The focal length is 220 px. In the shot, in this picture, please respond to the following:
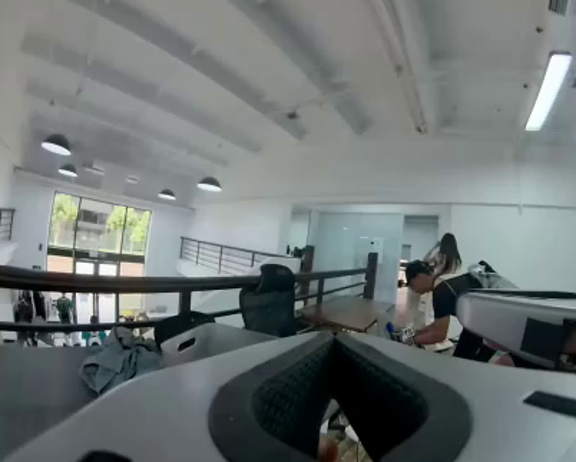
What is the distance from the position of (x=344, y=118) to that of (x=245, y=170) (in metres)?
3.257

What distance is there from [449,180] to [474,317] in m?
3.831

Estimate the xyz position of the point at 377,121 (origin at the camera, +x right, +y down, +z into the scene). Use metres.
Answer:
(1.604, -2.062, 3.510)

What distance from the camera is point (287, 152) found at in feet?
16.589

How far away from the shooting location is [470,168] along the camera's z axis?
266.1cm

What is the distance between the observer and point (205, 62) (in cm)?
277.9

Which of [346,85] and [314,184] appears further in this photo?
[314,184]

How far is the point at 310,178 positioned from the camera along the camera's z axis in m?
4.562

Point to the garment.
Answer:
(118, 362)

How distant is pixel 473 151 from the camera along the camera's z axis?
2652 millimetres

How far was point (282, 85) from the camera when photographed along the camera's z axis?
10.367ft

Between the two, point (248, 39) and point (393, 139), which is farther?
point (393, 139)

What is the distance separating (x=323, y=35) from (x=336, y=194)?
2.729 meters

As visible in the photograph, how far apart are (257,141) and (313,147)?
146.3cm

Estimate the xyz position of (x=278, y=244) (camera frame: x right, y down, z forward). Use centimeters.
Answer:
(-22.0, 31.5, 503.8)

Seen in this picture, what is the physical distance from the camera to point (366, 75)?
250.3 centimetres

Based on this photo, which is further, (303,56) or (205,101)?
(205,101)

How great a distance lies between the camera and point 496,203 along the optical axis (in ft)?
7.751
